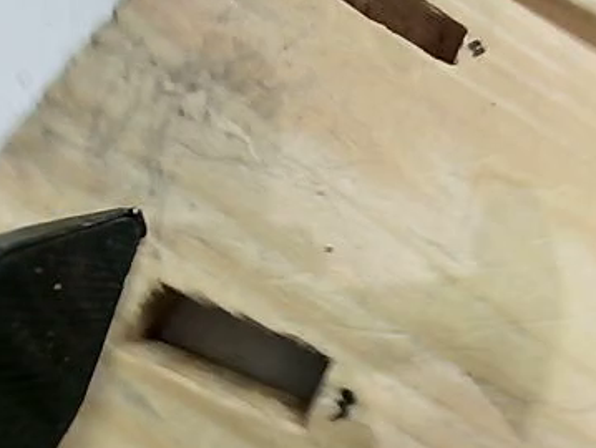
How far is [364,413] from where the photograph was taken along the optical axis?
0.328ft

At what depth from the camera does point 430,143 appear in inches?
4.68

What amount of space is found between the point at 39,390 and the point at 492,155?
103mm

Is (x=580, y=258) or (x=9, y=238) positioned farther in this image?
(x=580, y=258)

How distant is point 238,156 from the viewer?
4.46 inches

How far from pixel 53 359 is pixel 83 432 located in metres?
0.026

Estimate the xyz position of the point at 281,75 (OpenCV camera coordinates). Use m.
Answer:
(-0.004, -0.035, 0.120)

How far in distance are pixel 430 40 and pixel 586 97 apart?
0.047 meters

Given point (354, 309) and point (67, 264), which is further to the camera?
point (354, 309)

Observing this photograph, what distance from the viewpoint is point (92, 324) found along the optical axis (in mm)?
90

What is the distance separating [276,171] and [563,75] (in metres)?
0.087

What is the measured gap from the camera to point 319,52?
0.123 m

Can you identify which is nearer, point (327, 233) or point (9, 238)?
point (9, 238)

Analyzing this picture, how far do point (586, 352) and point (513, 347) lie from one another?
18 millimetres

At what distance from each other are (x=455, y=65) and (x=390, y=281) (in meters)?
0.062

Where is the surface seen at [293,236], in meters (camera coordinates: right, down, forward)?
(-0.001, 0.003, 0.109)

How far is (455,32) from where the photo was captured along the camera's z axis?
13.4 centimetres

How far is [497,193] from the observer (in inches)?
4.62

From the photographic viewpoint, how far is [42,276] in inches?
2.99

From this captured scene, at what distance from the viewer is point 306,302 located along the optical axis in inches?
4.15

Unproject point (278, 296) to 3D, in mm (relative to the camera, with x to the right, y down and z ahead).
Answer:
(-4, 15, 106)
